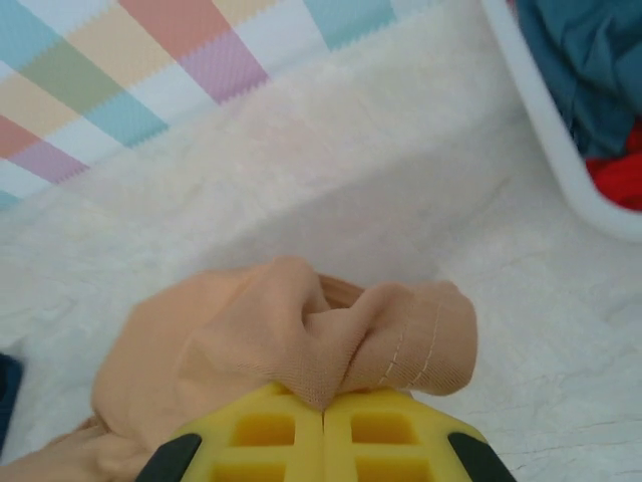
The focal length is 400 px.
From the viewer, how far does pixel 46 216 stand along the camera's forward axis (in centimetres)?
64.5

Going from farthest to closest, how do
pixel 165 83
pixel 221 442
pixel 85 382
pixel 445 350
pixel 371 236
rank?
1. pixel 165 83
2. pixel 85 382
3. pixel 371 236
4. pixel 445 350
5. pixel 221 442

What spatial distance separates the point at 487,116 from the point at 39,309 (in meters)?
0.62

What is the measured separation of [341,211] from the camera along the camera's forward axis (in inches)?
15.36

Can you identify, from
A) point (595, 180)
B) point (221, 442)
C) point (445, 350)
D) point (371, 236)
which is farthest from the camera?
point (371, 236)

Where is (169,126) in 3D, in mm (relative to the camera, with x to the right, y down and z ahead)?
(-219, -173, 583)

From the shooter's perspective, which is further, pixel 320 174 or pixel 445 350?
pixel 320 174

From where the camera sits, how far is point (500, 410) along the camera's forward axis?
27.1 cm

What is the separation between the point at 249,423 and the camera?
70 millimetres

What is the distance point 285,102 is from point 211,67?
111 mm

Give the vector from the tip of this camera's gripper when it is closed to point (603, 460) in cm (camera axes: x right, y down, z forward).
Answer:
(17.4, 9.8, 14.6)

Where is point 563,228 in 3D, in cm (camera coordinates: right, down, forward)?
(18.7, -1.1, 29.6)

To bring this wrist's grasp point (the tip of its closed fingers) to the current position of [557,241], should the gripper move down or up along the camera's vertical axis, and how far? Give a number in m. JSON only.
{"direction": "up", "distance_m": 0.036}

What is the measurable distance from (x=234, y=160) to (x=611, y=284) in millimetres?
399

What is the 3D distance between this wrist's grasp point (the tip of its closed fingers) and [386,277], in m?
0.26

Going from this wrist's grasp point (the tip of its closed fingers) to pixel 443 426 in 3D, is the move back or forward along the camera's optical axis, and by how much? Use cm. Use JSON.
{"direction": "back", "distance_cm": 2.8}

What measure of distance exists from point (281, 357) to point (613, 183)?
0.28 m

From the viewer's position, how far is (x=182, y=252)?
469mm

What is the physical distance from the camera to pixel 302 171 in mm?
432

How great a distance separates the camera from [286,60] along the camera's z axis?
504 mm

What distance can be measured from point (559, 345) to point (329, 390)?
260 mm

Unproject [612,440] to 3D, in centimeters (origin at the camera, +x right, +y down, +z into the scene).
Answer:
(18.2, 12.2, 24.1)

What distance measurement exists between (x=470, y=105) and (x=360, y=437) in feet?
1.20

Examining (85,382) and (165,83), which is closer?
(85,382)

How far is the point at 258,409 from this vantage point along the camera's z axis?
0.07 meters

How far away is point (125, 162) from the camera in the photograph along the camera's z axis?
1.960ft

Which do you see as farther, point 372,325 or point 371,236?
point 371,236
